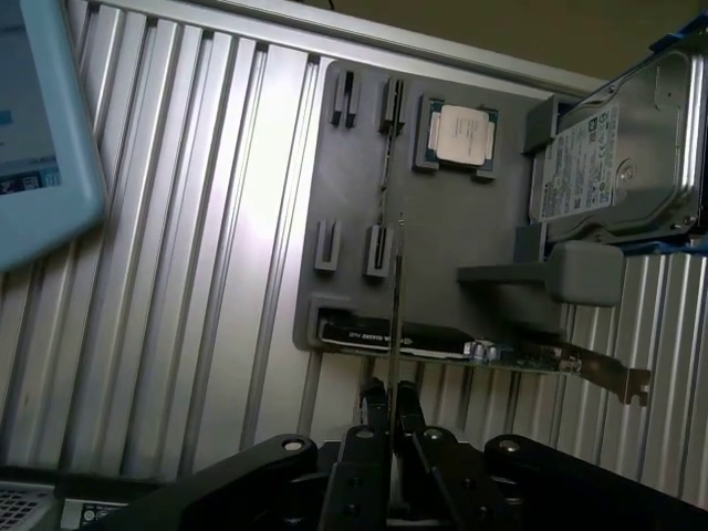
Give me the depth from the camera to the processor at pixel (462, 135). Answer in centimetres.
31.7 centimeters
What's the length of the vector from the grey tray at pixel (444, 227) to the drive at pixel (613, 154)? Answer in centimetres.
11.9 centimeters
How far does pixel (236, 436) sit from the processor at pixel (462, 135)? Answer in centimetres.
27.3 centimeters
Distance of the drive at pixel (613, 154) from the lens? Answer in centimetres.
24.3 centimeters
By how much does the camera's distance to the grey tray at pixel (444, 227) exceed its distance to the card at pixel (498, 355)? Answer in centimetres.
6.6 centimeters
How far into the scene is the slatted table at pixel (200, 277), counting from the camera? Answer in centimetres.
31.2 centimeters
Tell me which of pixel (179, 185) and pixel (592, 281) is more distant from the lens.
pixel (179, 185)
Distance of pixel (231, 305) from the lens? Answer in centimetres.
31.5 centimeters
